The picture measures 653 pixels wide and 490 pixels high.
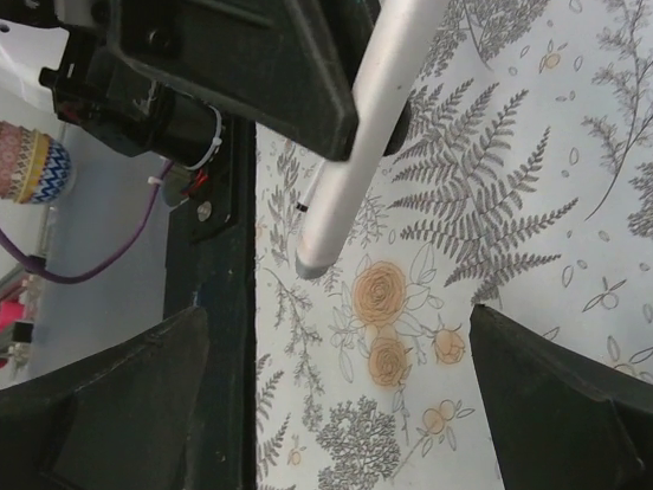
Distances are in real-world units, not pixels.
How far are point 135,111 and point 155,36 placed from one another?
0.257 metres

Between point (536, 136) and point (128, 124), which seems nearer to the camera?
point (536, 136)

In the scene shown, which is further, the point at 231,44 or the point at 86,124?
the point at 86,124

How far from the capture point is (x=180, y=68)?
0.136 m

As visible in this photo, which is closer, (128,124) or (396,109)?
(396,109)

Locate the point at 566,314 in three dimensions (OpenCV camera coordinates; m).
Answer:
(0.108, 0.031, 0.204)

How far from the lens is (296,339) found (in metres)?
0.316

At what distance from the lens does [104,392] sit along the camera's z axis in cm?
8.5

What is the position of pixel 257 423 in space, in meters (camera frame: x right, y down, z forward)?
(-0.048, 0.124, 0.320)

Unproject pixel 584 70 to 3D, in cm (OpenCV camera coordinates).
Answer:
(13.0, -8.8, 22.9)

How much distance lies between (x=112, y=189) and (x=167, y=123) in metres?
0.274

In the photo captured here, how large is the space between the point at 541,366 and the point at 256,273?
292 millimetres

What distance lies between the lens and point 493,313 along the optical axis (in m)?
0.132

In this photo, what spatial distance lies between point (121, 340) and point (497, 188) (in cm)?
42.2

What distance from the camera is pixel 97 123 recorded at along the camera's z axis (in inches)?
14.42

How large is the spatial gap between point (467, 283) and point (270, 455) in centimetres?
17.4

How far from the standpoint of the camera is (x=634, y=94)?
210 mm

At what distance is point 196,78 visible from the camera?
133 mm

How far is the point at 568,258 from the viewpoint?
8.26 inches

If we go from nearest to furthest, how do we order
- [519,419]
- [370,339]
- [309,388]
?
[519,419]
[370,339]
[309,388]

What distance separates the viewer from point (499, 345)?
0.117 m

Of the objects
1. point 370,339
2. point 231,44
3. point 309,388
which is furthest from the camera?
point 309,388
